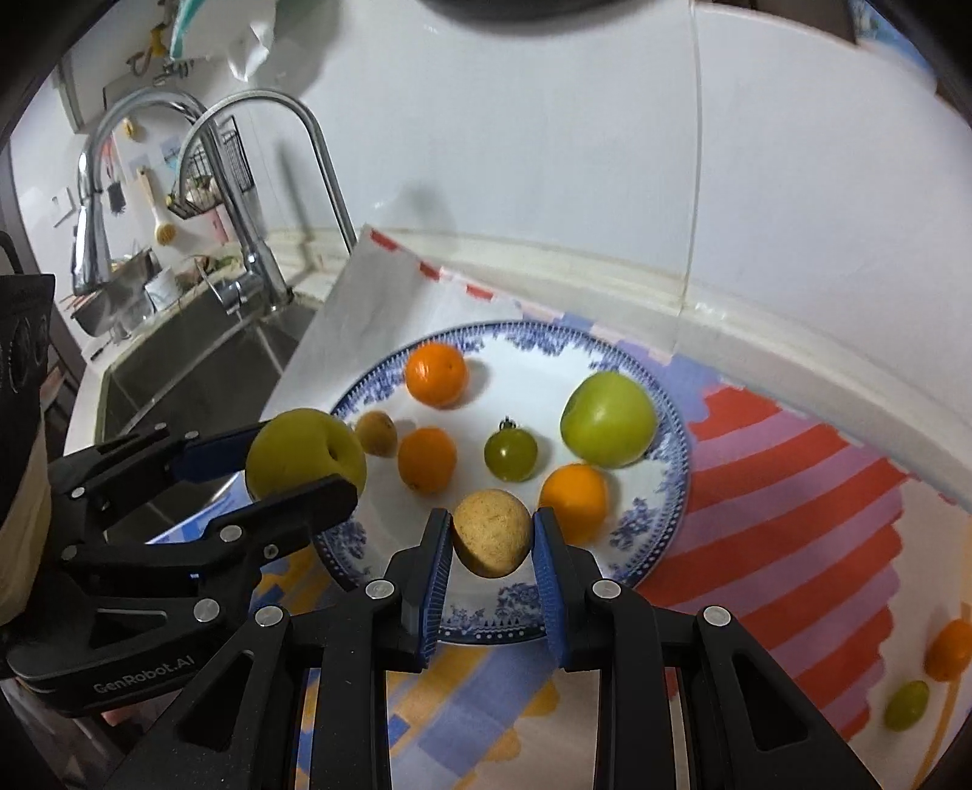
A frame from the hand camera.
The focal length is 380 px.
Question: open gripper how much for the small green tomato? Use meters. No need to be exact.
Answer: 0.03 metres

Question: I'd like the distance from the camera to the small green tomato. Use meters. No need to be exact.
Answer: 0.18 metres

Question: Say which is more distant from the camera: the green apple or the small tan fruit.
Answer: the green apple

Question: Work out how far the striped mat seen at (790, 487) is from the camera's viewpoint. Use meters. No need to be exact.
Answer: 0.16 metres

Question: how far between the small green tomato seen at (511, 453) and the small tan fruit seen at (492, 533)
Use meters. No need to be exact.
Answer: 0.08 metres

